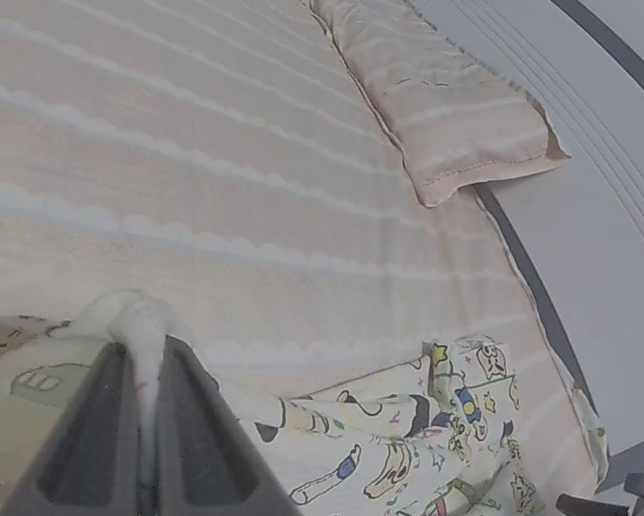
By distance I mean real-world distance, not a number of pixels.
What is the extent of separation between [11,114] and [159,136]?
119mm

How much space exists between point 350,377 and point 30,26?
37.3 cm

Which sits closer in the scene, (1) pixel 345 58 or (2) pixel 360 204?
(2) pixel 360 204

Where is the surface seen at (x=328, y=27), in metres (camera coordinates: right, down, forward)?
(0.040, -0.466, 0.810)

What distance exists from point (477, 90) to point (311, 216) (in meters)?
0.60

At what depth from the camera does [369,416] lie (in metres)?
0.30

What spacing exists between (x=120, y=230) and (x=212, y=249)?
71mm

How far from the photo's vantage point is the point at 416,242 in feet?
1.85

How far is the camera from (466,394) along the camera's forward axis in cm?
41.0

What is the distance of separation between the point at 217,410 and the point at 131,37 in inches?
14.76

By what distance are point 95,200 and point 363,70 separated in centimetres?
65.5

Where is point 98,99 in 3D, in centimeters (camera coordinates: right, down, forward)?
(-15.9, -11.2, 25.9)

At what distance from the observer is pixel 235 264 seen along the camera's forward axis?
0.972ft

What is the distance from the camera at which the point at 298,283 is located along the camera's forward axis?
1.123 ft

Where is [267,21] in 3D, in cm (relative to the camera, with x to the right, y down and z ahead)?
(-6.9, -38.7, 62.8)

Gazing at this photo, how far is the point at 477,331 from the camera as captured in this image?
59.0cm

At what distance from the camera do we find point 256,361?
27.4cm

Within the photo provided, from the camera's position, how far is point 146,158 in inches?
10.79

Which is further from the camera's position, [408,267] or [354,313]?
[408,267]

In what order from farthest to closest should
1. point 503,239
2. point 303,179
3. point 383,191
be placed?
1. point 503,239
2. point 383,191
3. point 303,179

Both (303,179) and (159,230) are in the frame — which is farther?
(303,179)

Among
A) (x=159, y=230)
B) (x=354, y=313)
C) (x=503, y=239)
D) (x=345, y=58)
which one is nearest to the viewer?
(x=159, y=230)

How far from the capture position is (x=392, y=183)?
60.3 centimetres
